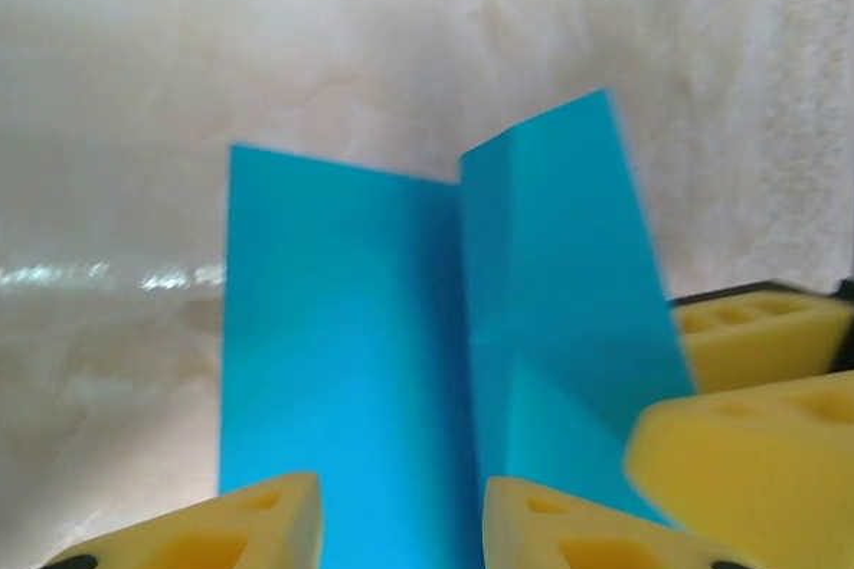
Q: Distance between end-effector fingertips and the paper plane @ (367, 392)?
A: 0.048 m
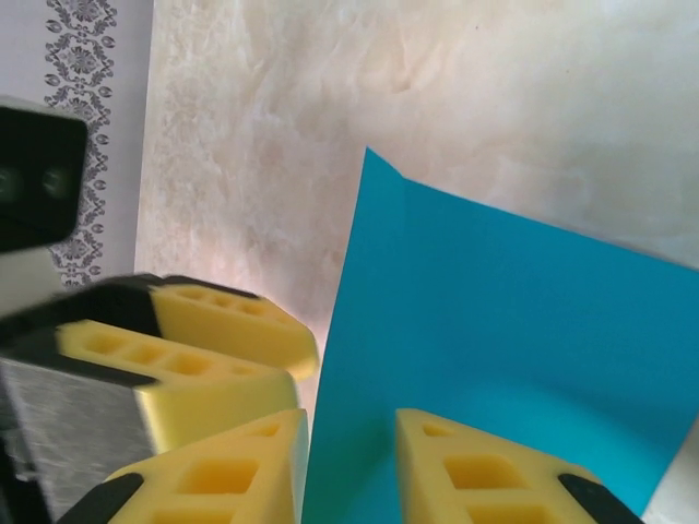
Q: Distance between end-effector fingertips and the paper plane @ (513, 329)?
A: 0.056 m
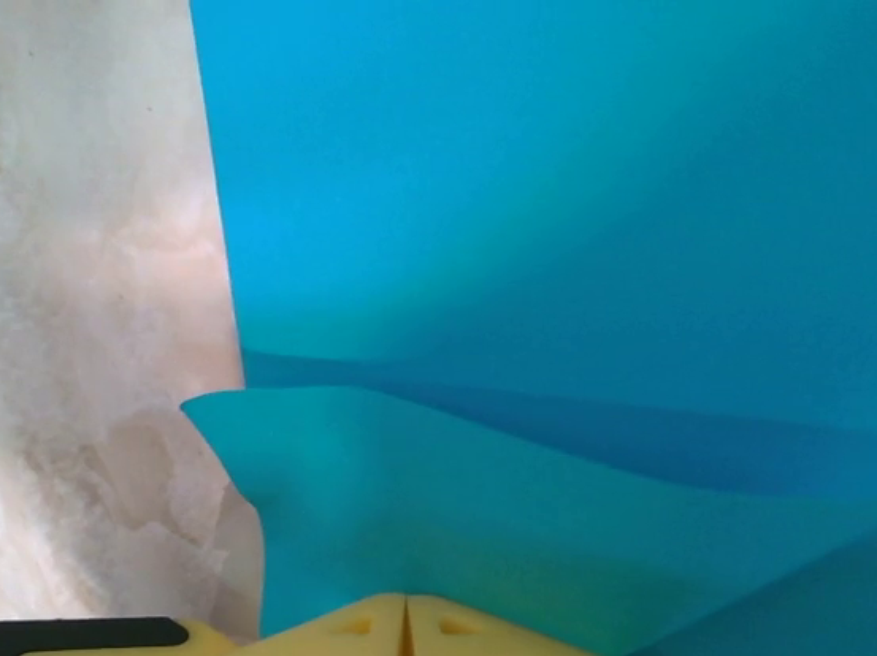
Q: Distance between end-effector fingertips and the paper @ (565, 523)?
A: 0.033 m
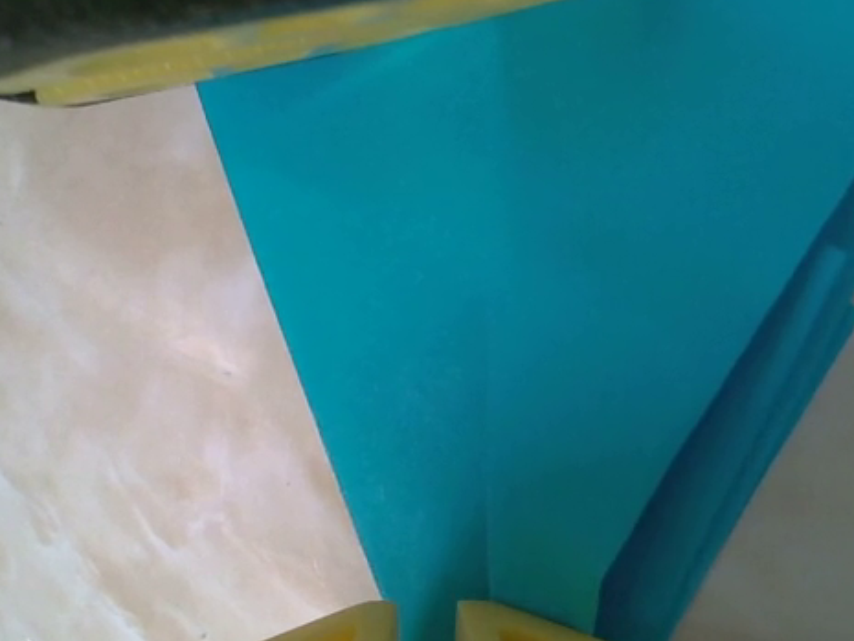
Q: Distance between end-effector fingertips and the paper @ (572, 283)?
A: 0.048 m
